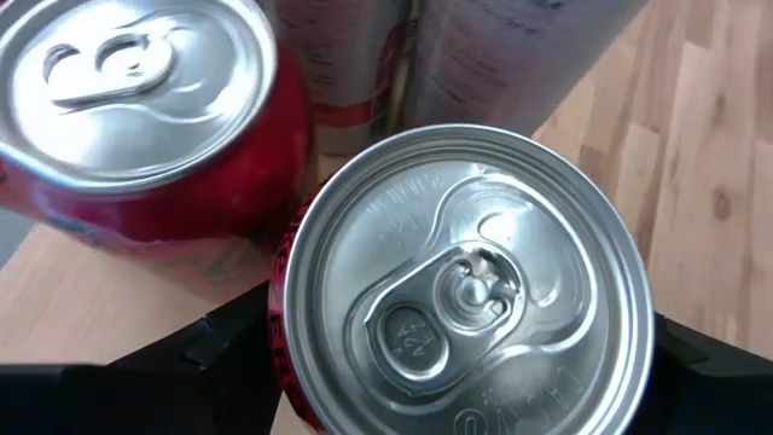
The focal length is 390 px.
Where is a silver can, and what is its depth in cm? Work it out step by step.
Pixel: (468, 319)
Opposite edges: (279, 281), (645, 278)
Apparent span = sqrt((645 - 279)^2 + (281 - 278)^2) = 366 px
Real span: about 6.0 cm
Distance = focal length * real span / apparent span = 390 * 6.0 / 366 = 6.4 cm
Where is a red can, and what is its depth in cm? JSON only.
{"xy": [157, 120], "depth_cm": 7.0}
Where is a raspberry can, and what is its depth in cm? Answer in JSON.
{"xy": [342, 34], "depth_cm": 12.7}
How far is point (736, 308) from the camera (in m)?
0.36
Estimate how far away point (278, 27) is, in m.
0.13
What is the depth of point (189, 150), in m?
0.07
